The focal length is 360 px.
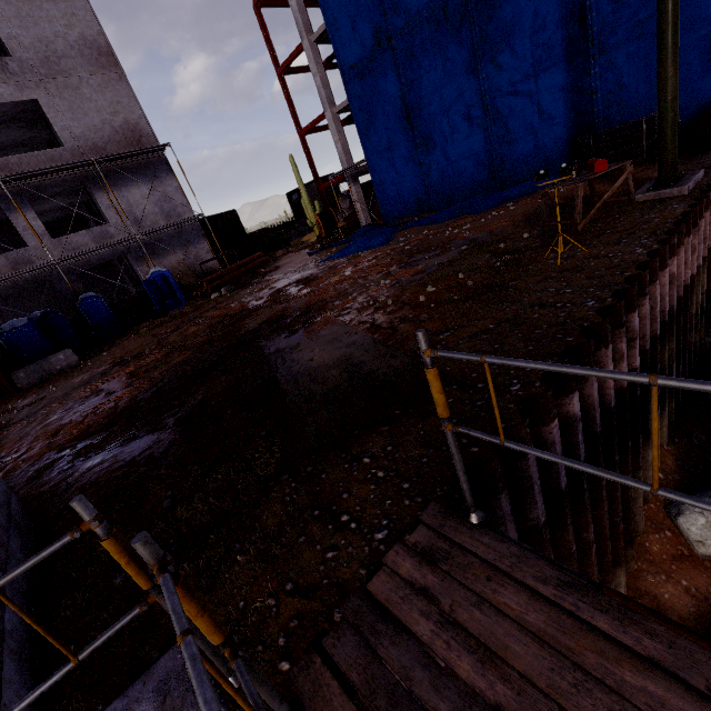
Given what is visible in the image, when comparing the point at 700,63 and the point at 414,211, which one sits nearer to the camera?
the point at 700,63

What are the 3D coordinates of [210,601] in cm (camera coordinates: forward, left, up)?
(249, 101, -172)

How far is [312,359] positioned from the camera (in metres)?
5.98

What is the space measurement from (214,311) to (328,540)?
1387 cm

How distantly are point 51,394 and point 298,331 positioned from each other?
28.5ft

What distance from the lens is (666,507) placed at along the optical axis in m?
6.31

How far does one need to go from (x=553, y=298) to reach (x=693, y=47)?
40.6ft

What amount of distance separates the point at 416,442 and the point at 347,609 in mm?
1542

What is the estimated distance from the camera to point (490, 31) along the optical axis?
1393cm

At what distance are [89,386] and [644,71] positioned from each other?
19.8m

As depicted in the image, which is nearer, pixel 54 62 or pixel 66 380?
pixel 66 380

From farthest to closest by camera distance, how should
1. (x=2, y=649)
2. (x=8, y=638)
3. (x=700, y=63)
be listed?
1. (x=700, y=63)
2. (x=8, y=638)
3. (x=2, y=649)

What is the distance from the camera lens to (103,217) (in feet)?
75.7

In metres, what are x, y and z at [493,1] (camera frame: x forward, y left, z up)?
(13.40, -5.21, 13.34)

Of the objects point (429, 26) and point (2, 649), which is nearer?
point (2, 649)

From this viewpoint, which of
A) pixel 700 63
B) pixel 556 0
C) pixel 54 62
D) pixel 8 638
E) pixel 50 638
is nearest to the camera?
pixel 50 638

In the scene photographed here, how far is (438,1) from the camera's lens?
14.7 m

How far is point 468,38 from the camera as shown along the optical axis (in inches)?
574

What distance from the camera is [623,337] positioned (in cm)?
448

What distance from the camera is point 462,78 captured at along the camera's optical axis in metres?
15.5

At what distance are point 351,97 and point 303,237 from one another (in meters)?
17.1

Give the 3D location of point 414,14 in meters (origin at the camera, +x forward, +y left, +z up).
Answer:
(15.56, -2.60, 14.91)

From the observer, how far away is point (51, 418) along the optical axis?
8.41 metres
